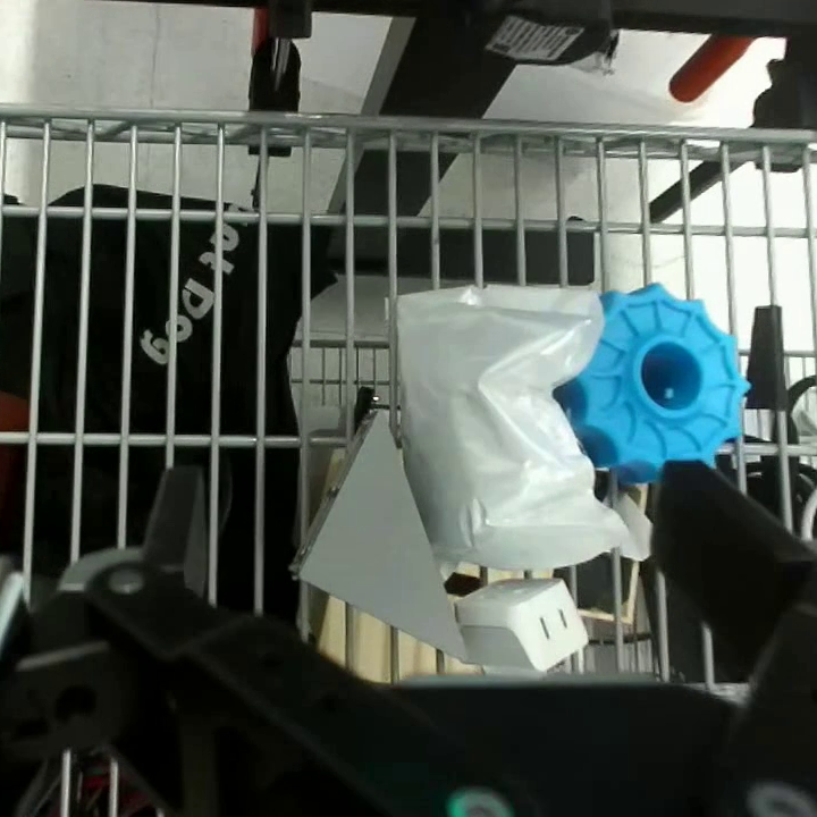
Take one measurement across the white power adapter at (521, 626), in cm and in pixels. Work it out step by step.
Physical size ≈ 4.8 cm
Endpoints: (468, 644), (576, 608)
Apparent size = √((576 − 468)² + (644 − 608)²) = 114 px
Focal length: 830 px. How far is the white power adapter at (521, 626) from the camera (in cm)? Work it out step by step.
Depth = focal length × physical size ÷ apparent size = 830 × 4.8 ÷ 114 = 34.9 cm
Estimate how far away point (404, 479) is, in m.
0.34
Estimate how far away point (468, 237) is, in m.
0.41
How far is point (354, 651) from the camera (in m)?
0.56
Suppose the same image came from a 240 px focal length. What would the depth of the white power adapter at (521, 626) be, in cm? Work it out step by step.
Depth = focal length × physical size ÷ apparent size = 240 × 4.8 ÷ 114 = 10.1 cm
